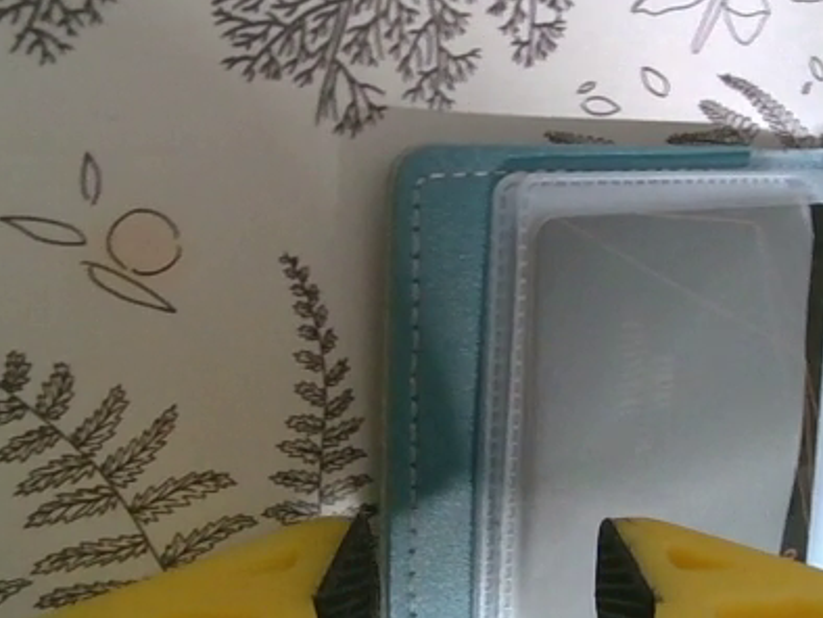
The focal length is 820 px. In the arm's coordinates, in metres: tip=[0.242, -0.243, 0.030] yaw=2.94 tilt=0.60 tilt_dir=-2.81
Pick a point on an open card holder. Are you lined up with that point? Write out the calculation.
Open card holder: at (433, 378)
Going straight down, the gripper lands at: (436, 507)
Offset right in the image ≈ 0.001 m
Offset up in the image ≈ 0.017 m
Image right, in the arm's axes = (cos(yaw), sin(yaw)) = (cos(2.94), sin(2.94)) = (-0.980, 0.200)
Image up, in the arm's axes = (-sin(yaw), cos(yaw)) = (-0.200, -0.980)
Move = offset right · image right + offset up · image up = 0.001 · (-0.980, 0.200) + 0.017 · (-0.200, -0.980) = (-0.004, -0.016) m
Goal = tip + move = (0.242, -0.243) + (-0.004, -0.016) = (0.238, -0.259) m
Distance to move = √((-0.004)² + (-0.016)²) = 0.016 m
Lined up (within 0.02 m)? 0.016 < 0.02, so yes
